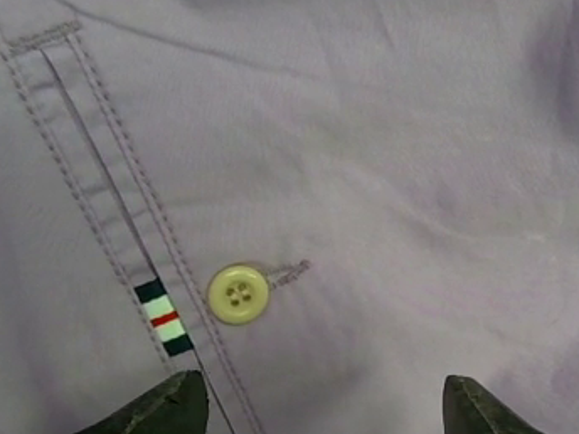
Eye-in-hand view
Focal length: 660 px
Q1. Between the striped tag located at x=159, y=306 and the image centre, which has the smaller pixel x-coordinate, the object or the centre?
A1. the object

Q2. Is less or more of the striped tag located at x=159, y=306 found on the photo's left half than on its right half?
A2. more

